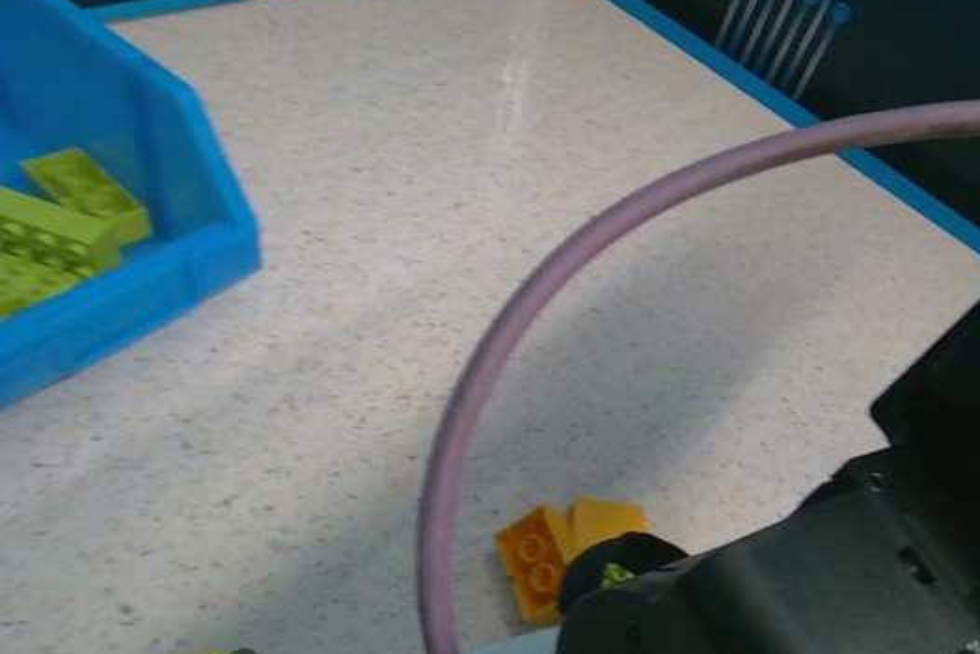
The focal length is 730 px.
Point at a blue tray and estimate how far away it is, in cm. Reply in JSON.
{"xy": [77, 86], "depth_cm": 38.6}
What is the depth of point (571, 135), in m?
0.62
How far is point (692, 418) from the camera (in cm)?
46.3
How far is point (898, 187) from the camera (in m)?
0.74
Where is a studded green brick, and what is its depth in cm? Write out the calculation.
Pixel: (68, 174)
Edge pixels: (45, 155), (140, 238)
Span in pixels = √((140 - 45)² + (238 - 155)²) = 126 px
True span ≈ 7.0 cm
Distance from the camera = focal length · true span / span in pixels = 730 · 7.0 / 126 = 40.6 cm
